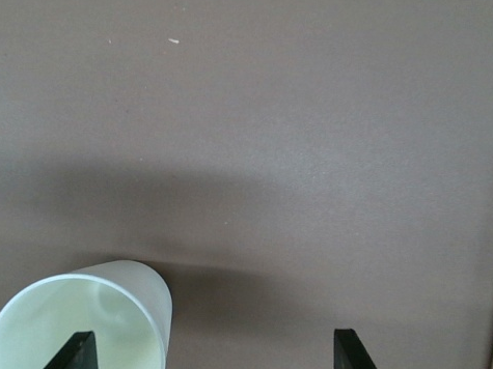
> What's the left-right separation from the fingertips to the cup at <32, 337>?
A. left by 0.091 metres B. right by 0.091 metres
A
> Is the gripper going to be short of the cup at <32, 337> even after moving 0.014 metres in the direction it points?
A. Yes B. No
A
